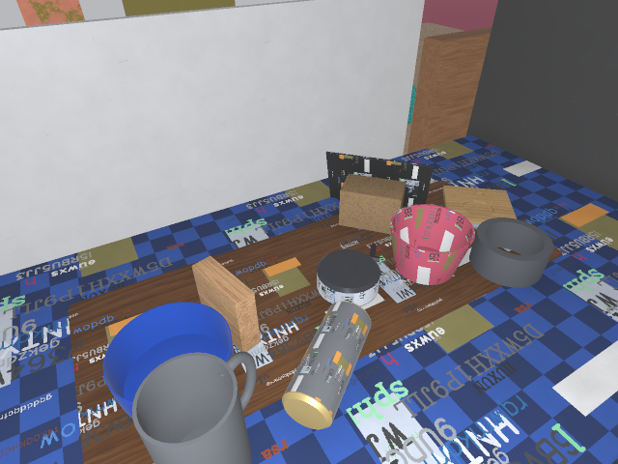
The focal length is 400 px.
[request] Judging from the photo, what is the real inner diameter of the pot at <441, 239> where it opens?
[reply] 11 cm
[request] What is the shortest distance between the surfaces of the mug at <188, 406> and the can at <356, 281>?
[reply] 16 cm
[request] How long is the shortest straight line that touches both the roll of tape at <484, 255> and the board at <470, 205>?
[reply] 5 cm
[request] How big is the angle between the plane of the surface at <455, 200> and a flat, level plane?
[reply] 0°
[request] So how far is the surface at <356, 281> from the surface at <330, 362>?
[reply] 14 cm
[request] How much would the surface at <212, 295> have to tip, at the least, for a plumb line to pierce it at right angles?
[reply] 90°
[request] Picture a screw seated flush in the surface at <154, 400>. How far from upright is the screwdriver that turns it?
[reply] 90°
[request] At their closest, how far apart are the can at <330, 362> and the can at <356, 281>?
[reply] 3 cm
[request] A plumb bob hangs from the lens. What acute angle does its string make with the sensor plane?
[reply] 37°
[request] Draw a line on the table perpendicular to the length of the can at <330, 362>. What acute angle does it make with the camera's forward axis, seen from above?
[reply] 66°
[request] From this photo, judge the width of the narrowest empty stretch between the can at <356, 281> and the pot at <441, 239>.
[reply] 3 cm
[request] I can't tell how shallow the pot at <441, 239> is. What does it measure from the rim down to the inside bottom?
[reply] 7 cm
